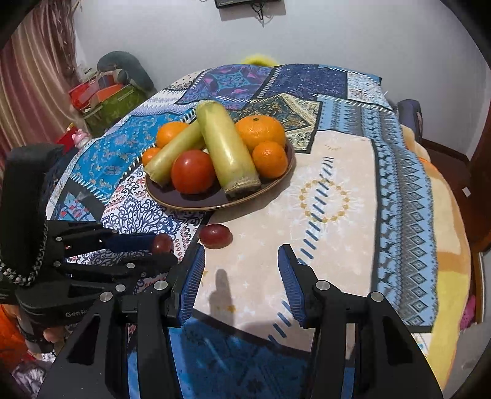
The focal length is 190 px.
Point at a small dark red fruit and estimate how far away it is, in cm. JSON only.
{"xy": [214, 236], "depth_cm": 16.1}
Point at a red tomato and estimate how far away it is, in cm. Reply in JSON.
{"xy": [193, 172], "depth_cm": 17.8}
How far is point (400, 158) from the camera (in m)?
0.184
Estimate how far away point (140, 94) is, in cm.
125.8
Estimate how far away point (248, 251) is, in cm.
16.3
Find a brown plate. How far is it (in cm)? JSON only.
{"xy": [212, 200], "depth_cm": 19.0}
